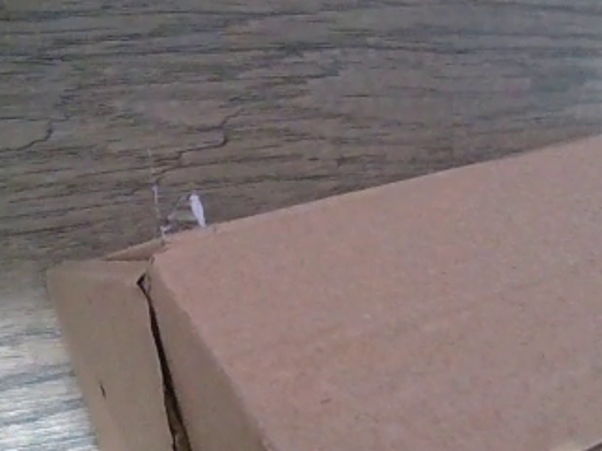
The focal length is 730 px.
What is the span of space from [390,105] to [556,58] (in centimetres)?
6.3

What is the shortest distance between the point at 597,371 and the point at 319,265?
35mm

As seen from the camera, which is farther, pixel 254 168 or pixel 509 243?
pixel 254 168

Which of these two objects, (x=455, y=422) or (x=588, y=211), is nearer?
(x=455, y=422)

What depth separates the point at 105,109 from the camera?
0.590ft

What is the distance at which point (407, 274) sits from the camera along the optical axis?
94 millimetres

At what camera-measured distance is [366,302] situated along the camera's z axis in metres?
0.09

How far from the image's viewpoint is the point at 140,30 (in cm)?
18.5

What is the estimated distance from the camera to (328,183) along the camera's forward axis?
0.21 metres

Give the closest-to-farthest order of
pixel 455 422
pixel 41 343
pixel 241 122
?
pixel 455 422, pixel 41 343, pixel 241 122

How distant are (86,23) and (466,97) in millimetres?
113

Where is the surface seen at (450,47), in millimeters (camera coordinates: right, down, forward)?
(43, -52, 225)

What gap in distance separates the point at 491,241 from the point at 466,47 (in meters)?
0.14

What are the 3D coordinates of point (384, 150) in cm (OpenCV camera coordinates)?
(2.3, -2.1, 21.4)

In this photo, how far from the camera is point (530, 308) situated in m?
0.09

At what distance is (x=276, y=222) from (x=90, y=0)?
0.11 metres

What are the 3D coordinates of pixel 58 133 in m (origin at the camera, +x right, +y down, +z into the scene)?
(-0.059, -0.022, 0.174)

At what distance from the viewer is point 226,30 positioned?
19.5 centimetres

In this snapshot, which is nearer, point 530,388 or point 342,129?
point 530,388

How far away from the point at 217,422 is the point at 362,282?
25 mm

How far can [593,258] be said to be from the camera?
0.10 meters

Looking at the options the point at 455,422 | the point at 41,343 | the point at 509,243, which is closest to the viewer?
the point at 455,422

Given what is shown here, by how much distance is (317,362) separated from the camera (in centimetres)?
7.9
